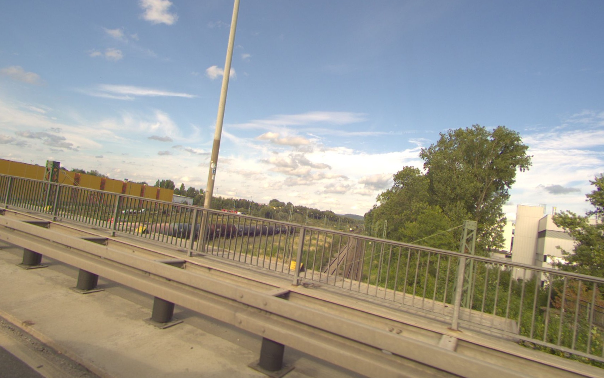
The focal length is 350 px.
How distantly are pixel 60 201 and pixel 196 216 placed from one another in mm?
4759

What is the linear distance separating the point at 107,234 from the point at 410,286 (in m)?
47.5

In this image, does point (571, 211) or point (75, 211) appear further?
point (571, 211)

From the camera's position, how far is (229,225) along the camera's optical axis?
6.69 m

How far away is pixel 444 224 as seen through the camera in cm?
4784

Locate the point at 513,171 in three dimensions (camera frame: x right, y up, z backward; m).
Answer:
(47.16, 3.74, -77.83)

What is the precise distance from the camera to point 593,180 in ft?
93.6

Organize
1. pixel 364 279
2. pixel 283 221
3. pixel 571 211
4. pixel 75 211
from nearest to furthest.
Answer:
pixel 283 221
pixel 75 211
pixel 571 211
pixel 364 279

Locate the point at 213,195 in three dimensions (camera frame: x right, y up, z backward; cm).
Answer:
(-189, -12, -738)

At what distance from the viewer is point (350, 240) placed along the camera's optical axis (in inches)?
215

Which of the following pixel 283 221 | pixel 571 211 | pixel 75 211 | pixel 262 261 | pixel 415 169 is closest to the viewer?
pixel 283 221

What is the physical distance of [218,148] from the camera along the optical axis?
7.42 metres

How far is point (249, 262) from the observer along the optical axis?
54.5 metres

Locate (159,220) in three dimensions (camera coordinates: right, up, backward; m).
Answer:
(-3.19, -0.67, -7.75)

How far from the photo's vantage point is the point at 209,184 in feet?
24.0

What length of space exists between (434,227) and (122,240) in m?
45.4

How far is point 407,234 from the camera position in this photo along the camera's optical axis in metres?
69.3

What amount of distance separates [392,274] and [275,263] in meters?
22.8

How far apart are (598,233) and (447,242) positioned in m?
16.6

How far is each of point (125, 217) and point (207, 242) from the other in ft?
7.46

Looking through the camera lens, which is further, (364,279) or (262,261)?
(364,279)

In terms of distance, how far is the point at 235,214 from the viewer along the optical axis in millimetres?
6512

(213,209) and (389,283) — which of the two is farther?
(389,283)
